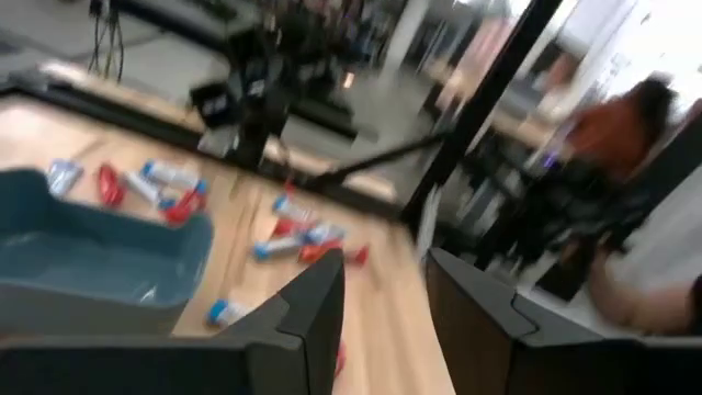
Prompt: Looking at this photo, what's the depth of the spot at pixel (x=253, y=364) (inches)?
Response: Roughly 1.5 inches.

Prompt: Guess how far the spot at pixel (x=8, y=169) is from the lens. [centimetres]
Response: Roughly 33.3 centimetres.

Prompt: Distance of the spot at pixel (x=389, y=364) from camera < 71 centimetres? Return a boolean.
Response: True

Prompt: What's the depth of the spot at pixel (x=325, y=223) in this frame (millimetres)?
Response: Roughly 646 millimetres.

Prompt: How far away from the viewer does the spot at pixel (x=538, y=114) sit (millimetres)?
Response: Roughly 2381 millimetres.

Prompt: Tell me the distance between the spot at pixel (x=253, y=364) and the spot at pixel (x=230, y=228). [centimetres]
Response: Roughly 52.0 centimetres.

